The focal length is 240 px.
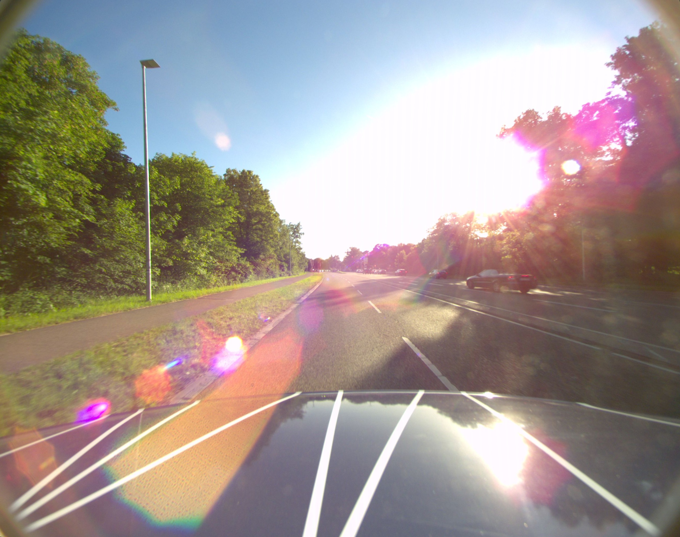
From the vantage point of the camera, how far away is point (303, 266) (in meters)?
74.8

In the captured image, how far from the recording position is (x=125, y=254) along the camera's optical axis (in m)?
10.3

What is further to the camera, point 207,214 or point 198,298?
point 207,214

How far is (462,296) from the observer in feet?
40.9

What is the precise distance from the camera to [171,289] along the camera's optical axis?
13.2m

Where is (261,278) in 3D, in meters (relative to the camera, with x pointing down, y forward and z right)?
(0.89, 28.77, -9.62)

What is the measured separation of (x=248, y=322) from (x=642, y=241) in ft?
101

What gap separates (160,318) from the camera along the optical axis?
8305 millimetres

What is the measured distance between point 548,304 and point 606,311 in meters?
1.66

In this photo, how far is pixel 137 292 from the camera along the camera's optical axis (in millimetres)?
11629

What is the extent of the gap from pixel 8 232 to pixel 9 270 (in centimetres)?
118

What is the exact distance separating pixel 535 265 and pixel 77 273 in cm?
3903

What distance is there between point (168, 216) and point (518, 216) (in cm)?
3274

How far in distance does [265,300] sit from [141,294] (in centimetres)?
566

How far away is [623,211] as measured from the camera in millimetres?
14714

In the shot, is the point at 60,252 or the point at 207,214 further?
the point at 207,214

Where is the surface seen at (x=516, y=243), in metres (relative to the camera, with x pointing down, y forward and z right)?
(-3.48, 30.00, 22.06)

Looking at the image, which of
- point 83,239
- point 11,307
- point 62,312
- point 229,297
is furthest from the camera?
point 229,297

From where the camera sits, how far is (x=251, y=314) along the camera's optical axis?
894cm

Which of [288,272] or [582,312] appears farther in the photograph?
[288,272]

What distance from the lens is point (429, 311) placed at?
8.72m

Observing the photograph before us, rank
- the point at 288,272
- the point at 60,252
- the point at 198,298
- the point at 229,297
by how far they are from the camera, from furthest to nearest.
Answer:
the point at 288,272 > the point at 229,297 > the point at 198,298 > the point at 60,252

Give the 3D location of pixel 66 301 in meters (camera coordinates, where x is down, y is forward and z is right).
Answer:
(1.01, 8.01, -9.23)
